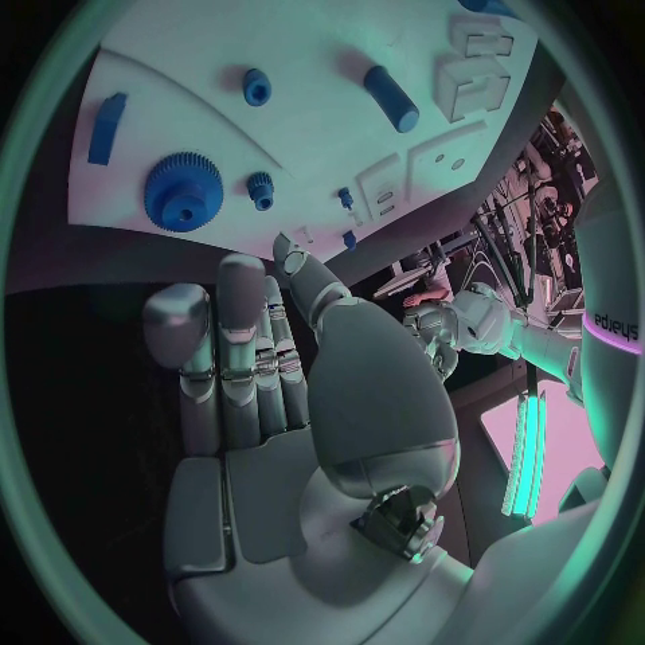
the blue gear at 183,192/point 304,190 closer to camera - the blue gear at 183,192
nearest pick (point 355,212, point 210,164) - point 210,164
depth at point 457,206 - 33.7 cm
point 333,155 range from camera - 13.3 cm
